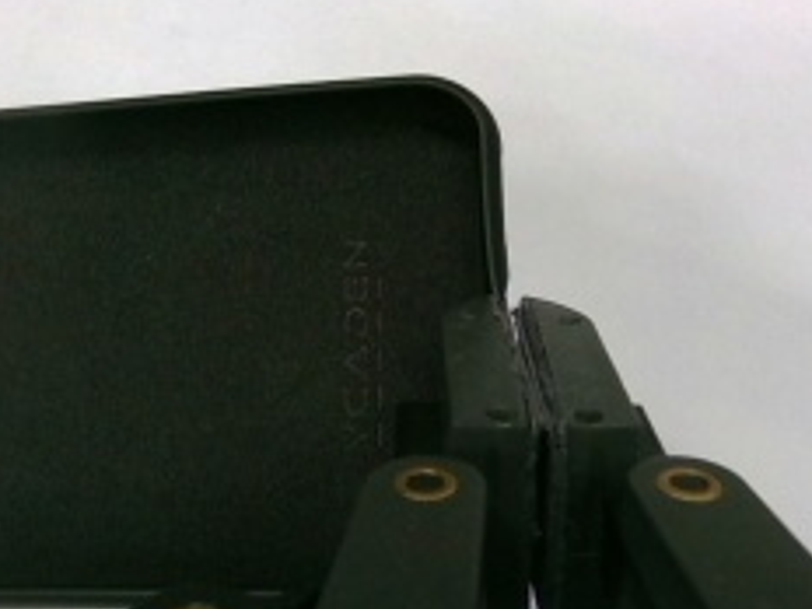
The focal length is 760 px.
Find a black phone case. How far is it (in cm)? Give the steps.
Pixel: (85, 428)
Edge pixels: (82, 105), (117, 597)
Size in the image = √((117 − 82)² + (597 − 105)²) = 493 px
Actual size ≈ 6.6 cm
Distance from the camera = focal length × actual size ÷ size in the image = 760 × 6.6 ÷ 493 = 10.2 cm
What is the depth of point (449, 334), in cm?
8.8
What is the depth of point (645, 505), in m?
0.065
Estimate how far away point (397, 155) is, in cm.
10.0
